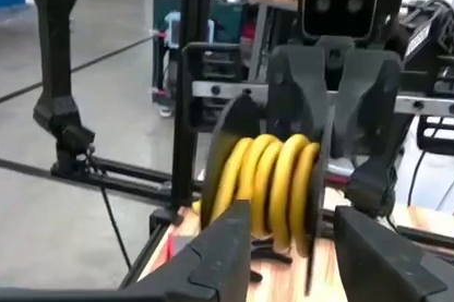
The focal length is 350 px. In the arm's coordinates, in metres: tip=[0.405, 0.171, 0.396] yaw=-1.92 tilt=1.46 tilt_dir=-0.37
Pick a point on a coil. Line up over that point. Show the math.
Coil: pixel (265, 182)
Where the gripper would land: (295, 217)
Error right in the picture ≈ -0.010 m
Error up in the picture ≈ 0.006 m
Picture right, in the arm's axes = (cos(yaw), sin(yaw)) = (cos(-1.92), sin(-1.92)) = (-0.342, -0.940)
Picture up, in the arm's axes = (-sin(yaw), cos(yaw)) = (0.940, -0.342)
Move = error right × picture right + error up × picture up = -0.010 × (-0.342, -0.940) + 0.006 × (0.940, -0.342) = (0.009, 0.007) m
Target = tip + move = (0.405, 0.171) + (0.009, 0.007) = (0.414, 0.178) m
Length of the move = √(0.009² + 0.007²) = 0.011 m
Lined up before moving (within 0.02 m)? 0.011 < 0.02, so yes
